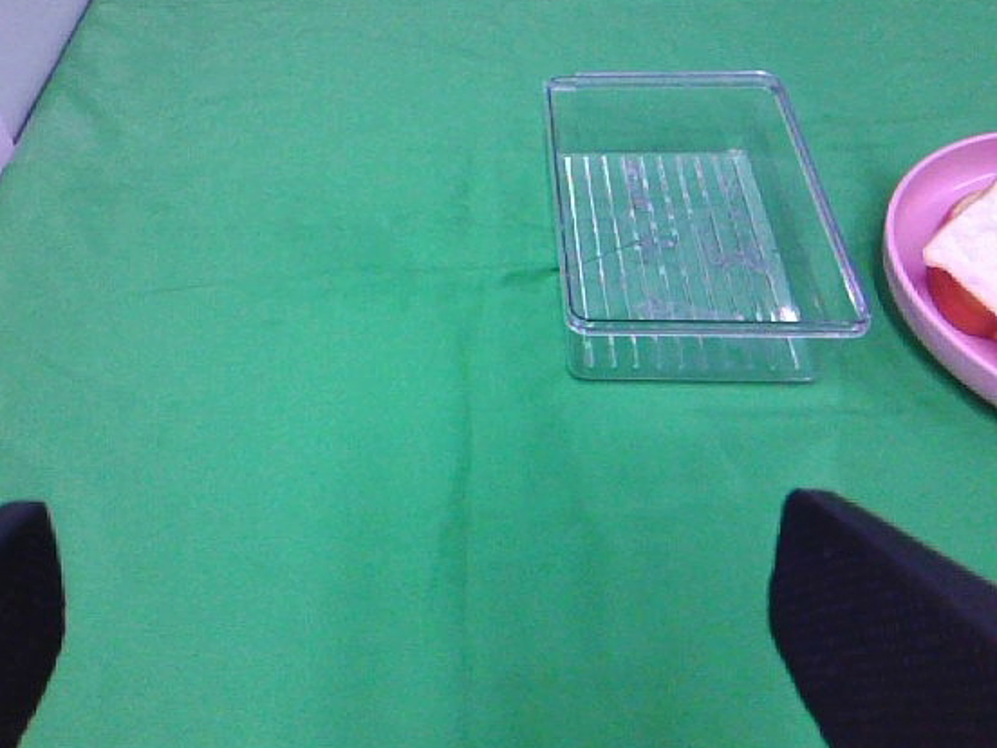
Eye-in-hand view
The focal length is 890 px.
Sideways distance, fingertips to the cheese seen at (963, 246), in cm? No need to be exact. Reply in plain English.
With respect to the gripper tips, the lateral displacement of the cheese seen at (963, 246) is 28 cm to the right.
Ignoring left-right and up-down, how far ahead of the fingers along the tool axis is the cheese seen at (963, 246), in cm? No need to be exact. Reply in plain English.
The along-axis distance from the fingertips to the cheese seen at (963, 246) works out to 34 cm.
